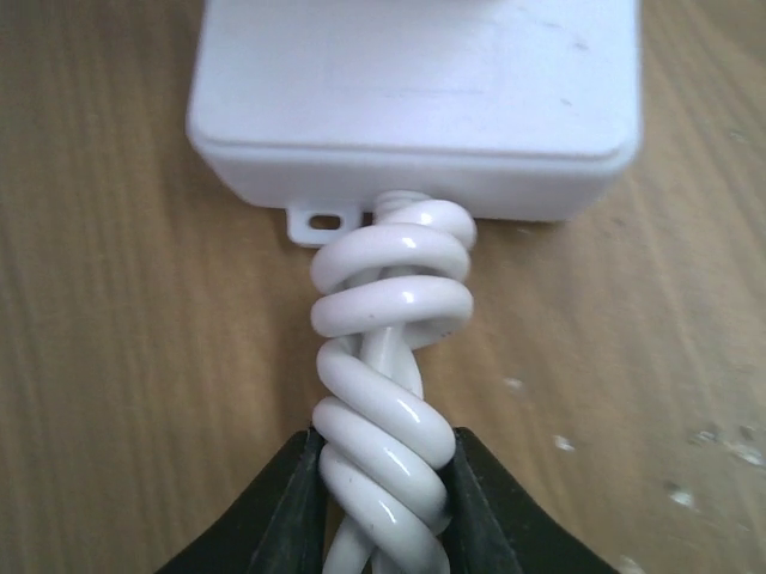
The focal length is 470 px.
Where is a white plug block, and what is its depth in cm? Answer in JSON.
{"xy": [496, 107], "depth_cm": 7.6}
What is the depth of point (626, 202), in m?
0.10
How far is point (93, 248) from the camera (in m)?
0.11
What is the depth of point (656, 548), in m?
0.09
